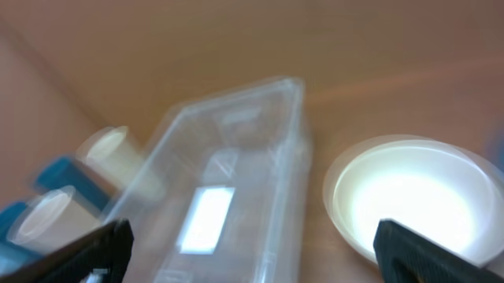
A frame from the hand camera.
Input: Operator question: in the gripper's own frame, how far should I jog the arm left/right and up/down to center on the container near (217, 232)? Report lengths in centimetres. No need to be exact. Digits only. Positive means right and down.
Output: [-6, 26]
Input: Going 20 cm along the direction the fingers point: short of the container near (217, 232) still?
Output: Yes
